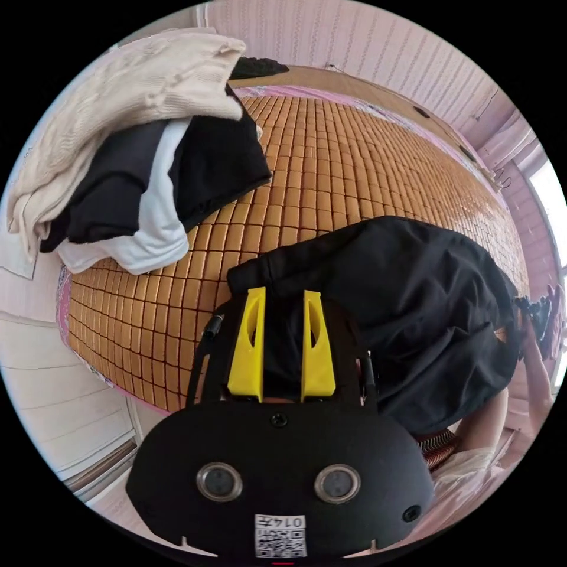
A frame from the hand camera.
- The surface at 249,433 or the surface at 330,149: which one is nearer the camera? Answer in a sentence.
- Between the surface at 249,433 and the surface at 330,149, the one that comes first in depth is the surface at 249,433.
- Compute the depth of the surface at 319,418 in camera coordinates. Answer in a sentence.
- From the lens, the surface at 319,418 is about 46 mm away.
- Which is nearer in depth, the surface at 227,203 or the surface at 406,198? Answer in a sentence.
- Looking at the surface at 227,203 and the surface at 406,198, the camera sits closer to the surface at 227,203.
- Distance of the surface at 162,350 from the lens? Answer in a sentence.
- The z-distance from the camera to the surface at 162,350 is 186 mm.
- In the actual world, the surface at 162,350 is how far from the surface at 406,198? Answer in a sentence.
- A straight line from the surface at 162,350 to the surface at 406,198 would be 495 mm long.
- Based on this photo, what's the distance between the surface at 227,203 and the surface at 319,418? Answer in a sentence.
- The surface at 319,418 lies at a distance from the surface at 227,203 of about 240 mm.
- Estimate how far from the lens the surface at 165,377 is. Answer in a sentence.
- The estimated depth of the surface at 165,377 from the camera is 179 mm.
